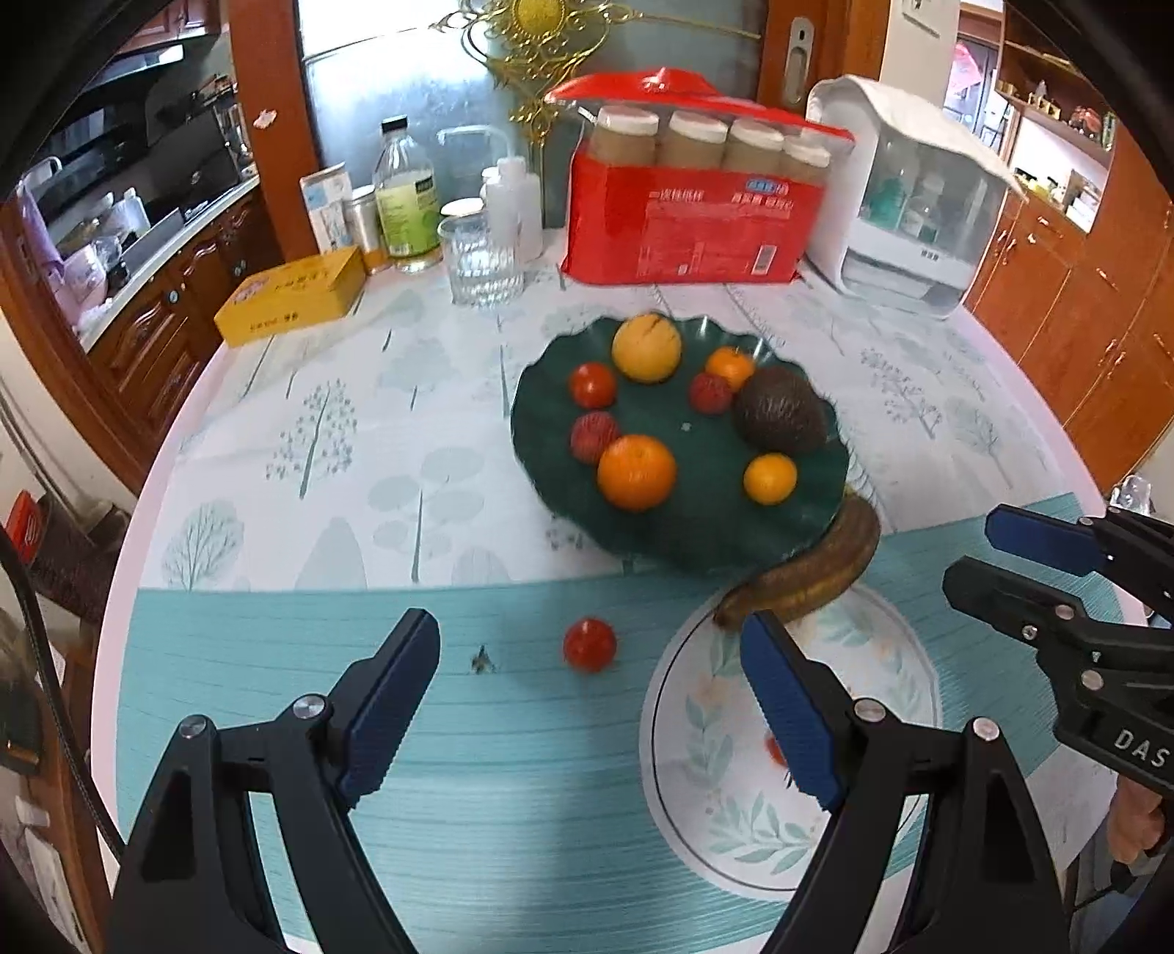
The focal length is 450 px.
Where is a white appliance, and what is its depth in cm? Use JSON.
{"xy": [910, 207], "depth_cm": 35.3}
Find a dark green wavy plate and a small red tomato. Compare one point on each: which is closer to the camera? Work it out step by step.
Dark green wavy plate: pixel (706, 525), depth: about 27.3 cm
Small red tomato: pixel (588, 643), depth: about 21.6 cm
Comparison: 21.6 < 27.3
Answer: small red tomato
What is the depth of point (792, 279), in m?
0.479
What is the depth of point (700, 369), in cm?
35.1
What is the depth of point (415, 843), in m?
0.169
